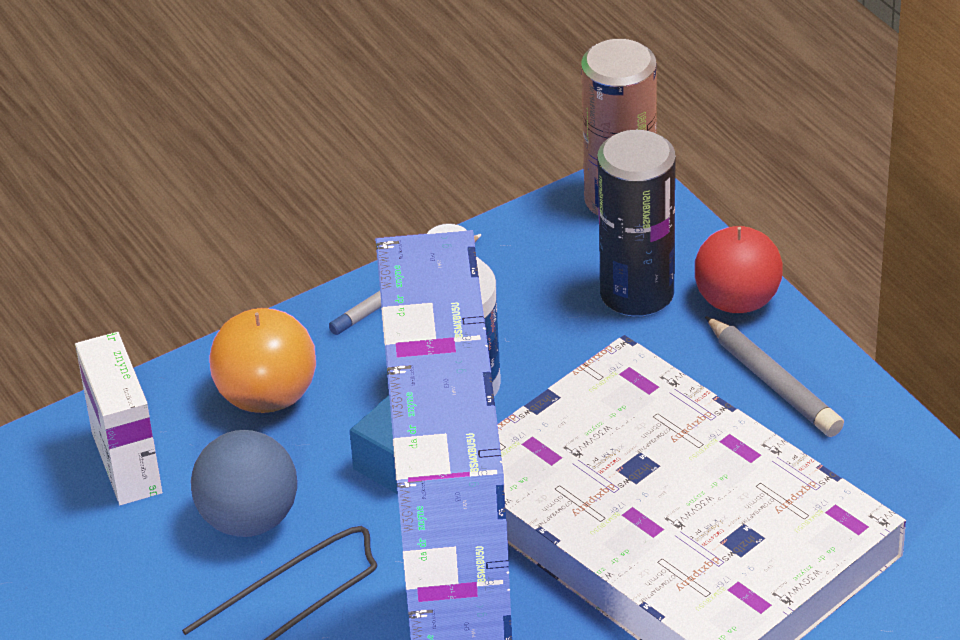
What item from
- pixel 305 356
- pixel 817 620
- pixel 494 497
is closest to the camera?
pixel 494 497

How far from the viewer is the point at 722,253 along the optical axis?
1993 mm

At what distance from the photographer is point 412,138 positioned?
337.0 cm

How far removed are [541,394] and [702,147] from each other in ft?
4.752

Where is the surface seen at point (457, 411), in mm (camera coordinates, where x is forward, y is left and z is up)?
(1540, 12, -49)

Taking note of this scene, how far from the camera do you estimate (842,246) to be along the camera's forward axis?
10.496ft

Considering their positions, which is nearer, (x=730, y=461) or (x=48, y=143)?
(x=730, y=461)

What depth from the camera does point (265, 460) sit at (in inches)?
72.82

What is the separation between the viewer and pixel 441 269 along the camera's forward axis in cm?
162.4

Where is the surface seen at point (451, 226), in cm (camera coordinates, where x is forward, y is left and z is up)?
(190.7, 1.9, 6.2)

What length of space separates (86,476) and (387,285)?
40.5 cm

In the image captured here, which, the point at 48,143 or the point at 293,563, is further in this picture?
the point at 48,143

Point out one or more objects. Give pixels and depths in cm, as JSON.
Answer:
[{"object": "box", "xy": [119, 418], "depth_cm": 186.3}, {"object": "can", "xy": [636, 222], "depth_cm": 196.3}]

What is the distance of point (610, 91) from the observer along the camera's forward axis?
79.43 inches

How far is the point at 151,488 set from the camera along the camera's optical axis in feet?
6.279

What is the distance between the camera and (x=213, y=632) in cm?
182.9

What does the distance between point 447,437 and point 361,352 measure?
494 mm

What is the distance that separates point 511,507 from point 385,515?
0.313 ft
